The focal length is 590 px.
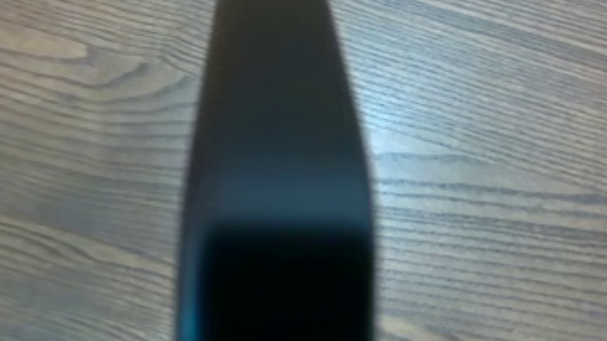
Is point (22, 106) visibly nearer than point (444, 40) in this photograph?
Yes

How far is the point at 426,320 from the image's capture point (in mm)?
409

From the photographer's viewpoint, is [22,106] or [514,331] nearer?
[22,106]

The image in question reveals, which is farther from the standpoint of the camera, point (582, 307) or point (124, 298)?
point (582, 307)

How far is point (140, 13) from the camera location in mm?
378

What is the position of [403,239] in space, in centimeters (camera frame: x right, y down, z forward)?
(6.6, 4.7, 40.7)

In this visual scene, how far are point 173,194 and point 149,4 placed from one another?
0.126m

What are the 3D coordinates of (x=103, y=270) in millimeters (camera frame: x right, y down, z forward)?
(-133, 66, 371)

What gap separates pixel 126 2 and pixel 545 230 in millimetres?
323

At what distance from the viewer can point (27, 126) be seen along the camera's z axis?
364mm

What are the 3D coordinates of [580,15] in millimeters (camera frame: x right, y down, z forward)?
(187, -105, 430)

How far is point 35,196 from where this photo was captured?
364 mm

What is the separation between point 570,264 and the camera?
0.427 m

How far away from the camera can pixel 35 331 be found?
1.191 ft

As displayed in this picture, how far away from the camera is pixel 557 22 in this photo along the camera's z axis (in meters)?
0.428

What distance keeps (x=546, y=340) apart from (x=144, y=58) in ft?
1.104

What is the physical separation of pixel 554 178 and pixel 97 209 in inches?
12.25

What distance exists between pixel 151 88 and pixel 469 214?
9.09 inches

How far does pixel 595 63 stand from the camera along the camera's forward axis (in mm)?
432

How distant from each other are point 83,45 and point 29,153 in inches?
3.11

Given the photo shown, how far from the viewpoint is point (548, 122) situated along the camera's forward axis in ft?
1.396
